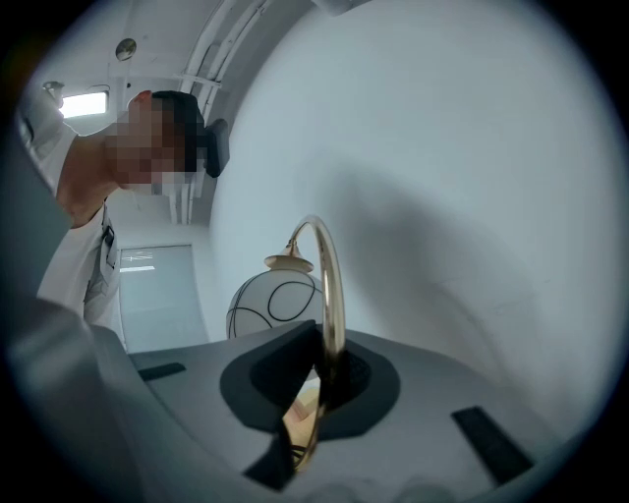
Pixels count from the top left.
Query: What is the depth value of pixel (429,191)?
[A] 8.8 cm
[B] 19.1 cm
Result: [B]
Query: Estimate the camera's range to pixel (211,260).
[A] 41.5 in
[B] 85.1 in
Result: [B]
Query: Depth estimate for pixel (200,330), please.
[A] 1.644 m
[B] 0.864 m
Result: [A]
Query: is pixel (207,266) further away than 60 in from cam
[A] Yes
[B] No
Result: [A]
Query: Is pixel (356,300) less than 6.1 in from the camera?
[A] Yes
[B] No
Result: [B]
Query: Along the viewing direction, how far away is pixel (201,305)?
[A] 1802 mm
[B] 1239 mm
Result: [A]
